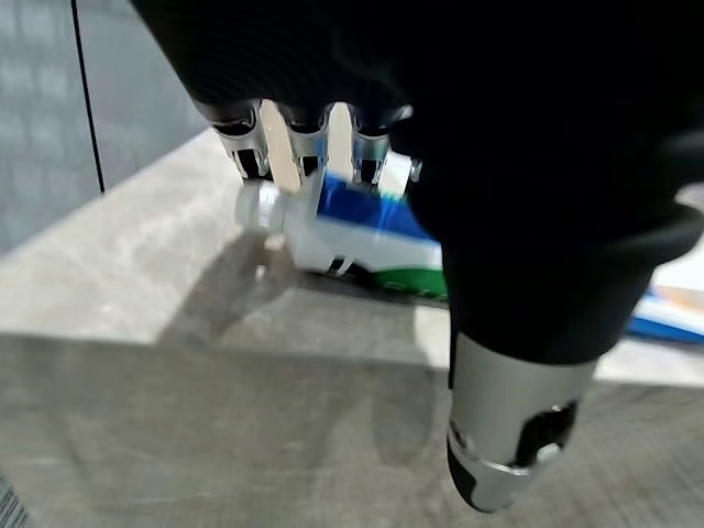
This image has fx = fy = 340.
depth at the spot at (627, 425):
6 inches.
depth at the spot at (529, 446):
3 inches.
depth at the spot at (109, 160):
19 inches.
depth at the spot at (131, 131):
19 inches.
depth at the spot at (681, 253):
2 inches.
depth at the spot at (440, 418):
5 inches.
